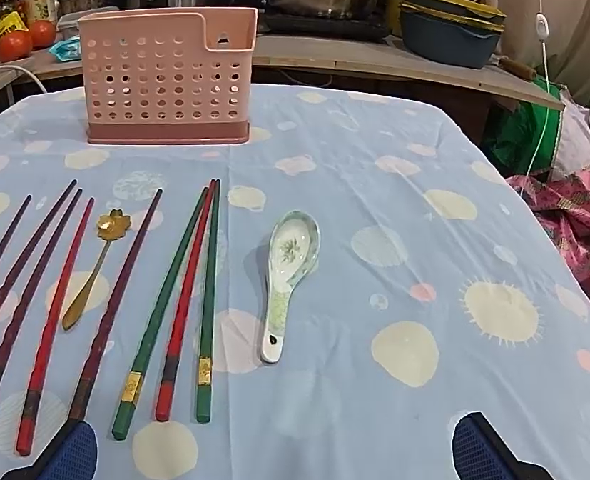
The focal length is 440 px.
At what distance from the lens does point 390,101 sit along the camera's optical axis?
654 millimetres

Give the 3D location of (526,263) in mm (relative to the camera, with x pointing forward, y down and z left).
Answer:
(347, 15, -200)

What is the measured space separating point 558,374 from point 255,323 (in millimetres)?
210

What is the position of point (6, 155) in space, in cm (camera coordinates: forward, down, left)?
(42.2, -10.8, 32.5)

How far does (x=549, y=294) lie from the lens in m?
0.32

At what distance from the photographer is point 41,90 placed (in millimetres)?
656

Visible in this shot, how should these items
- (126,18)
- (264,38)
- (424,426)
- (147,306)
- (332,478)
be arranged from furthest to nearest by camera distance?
1. (264,38)
2. (126,18)
3. (147,306)
4. (424,426)
5. (332,478)

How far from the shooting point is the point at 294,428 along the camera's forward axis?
0.696ft

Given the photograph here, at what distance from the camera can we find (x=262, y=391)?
22.9 centimetres

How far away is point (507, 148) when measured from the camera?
976 mm

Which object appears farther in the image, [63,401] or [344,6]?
[344,6]

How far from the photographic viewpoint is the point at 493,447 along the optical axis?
87 mm

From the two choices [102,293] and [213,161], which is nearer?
[102,293]

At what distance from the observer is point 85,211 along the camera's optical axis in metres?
0.35

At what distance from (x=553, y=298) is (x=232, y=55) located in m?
0.37

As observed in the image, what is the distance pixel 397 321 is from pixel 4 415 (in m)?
0.25

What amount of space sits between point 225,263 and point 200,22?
25.1 centimetres
